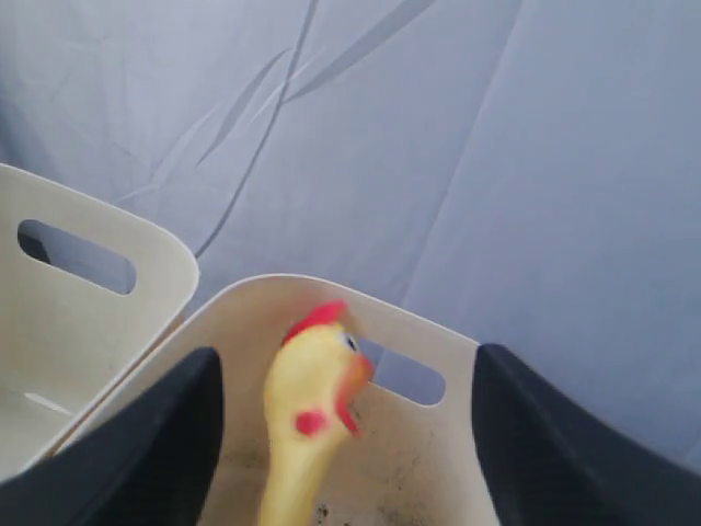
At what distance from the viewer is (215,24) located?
40.5 cm

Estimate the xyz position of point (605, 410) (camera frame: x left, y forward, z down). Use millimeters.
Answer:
(-201, 427, 135)

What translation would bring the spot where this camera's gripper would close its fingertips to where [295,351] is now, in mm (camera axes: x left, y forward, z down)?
(25, 135, 21)

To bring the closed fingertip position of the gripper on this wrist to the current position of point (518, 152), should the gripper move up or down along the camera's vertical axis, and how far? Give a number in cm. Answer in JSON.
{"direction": "up", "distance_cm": 9.1}

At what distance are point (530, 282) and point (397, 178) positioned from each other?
0.127 m

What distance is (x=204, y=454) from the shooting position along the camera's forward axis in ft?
0.336

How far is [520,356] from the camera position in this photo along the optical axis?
1.415ft

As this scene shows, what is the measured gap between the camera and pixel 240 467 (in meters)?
0.331

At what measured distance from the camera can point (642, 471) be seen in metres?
0.069

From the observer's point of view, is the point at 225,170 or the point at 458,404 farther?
the point at 225,170

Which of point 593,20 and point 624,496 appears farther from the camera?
point 593,20

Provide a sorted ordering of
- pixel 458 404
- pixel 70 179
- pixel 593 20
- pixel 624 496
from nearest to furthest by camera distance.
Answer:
pixel 624 496 → pixel 458 404 → pixel 593 20 → pixel 70 179

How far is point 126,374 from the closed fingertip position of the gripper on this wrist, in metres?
0.114

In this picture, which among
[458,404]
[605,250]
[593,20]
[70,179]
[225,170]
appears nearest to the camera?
[458,404]

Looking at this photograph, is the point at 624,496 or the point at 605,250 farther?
the point at 605,250

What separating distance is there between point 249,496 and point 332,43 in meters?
0.300

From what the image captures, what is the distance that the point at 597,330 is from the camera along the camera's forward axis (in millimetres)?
404

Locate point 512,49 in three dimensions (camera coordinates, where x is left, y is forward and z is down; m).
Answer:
(-0.105, 0.348, -0.121)

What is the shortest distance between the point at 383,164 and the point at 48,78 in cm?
32.1

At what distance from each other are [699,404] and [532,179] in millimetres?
213

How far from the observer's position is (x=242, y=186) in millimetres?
452

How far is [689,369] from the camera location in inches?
15.59

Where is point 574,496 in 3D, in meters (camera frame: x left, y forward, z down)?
(-0.030, 0.071, 0.034)

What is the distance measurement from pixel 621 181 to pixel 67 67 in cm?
45.7

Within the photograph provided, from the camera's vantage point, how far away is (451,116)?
1.231ft

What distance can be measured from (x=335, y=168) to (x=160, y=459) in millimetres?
347

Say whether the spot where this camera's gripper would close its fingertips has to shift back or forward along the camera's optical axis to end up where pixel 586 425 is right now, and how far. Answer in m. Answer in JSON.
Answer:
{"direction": "back", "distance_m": 0.038}
